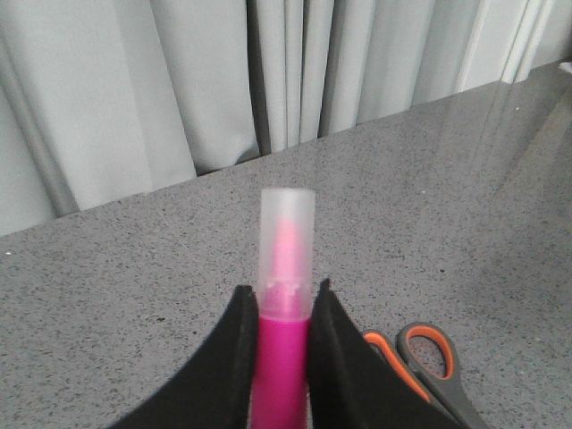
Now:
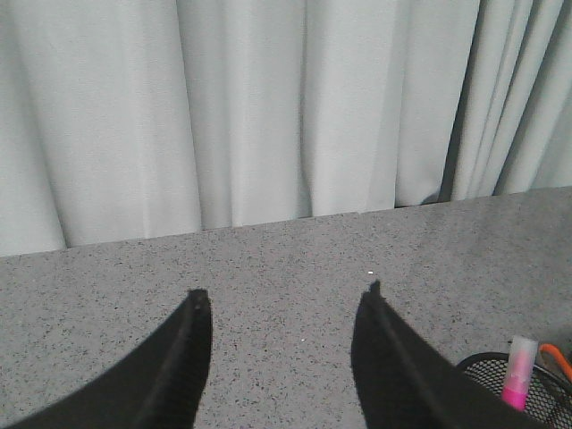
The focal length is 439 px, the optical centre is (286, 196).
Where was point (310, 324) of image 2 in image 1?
[35, 400]
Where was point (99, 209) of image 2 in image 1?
out of view
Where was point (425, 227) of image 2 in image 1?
[232, 196]
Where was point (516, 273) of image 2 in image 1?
[337, 235]
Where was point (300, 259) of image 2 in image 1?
[40, 287]
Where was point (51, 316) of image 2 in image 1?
out of view
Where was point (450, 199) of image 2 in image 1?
[269, 152]
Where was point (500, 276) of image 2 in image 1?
[318, 244]
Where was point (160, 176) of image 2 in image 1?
out of view
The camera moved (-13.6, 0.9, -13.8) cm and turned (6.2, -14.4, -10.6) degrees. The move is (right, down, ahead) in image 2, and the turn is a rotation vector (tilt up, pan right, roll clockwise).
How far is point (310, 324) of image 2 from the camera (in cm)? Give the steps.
Same point in image 1: (35, 400)
Lens distortion: small
Corrected for the turn = (35, 400) rotated by (-6.2, 14.4, 10.6) degrees = (123, 396)
Parallax in x = 123 - 310 = -187 px
Pixels from centre = 123 - 286 = -163 px
Depth = (focal length × move right - pixels from centre × move ahead) / parallax = (439 × (-13.6) - (-163) × (-13.8)) / (-187) = (-5970.4 - 2249.4) / (-187) = -8219.8 / (-187) = 44.0 cm
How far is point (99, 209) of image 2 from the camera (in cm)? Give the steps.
Same point in image 1: out of view, so can't triangulate
Estimated depth ≈ 53.5 cm
